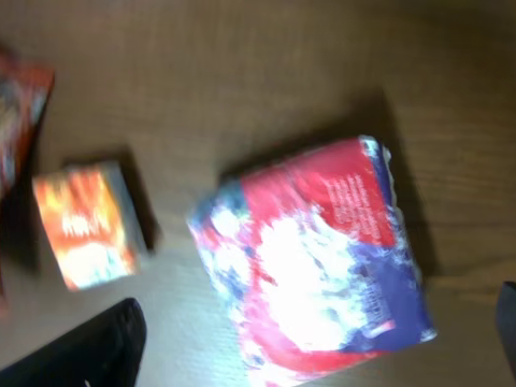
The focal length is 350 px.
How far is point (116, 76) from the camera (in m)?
0.24
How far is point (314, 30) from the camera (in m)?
0.24
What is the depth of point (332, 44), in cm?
24.1
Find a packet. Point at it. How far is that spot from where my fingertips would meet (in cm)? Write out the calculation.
Where the fingertips would meet: pixel (308, 320), depth ≈ 9.5 cm
Packet: pixel (297, 227), depth ≈ 19.8 cm
Ahead = object depth - fingertip depth = 19.8 - 9.5 = 10.3 cm
Right of the fingertips ≈ -0.7 cm
Down from the fingertips ≈ -1.5 cm
Straight-line distance = √(ahead² + right² + down²) = √(10.3² + (-0.7)² + (-1.5)²) = 10.4 cm
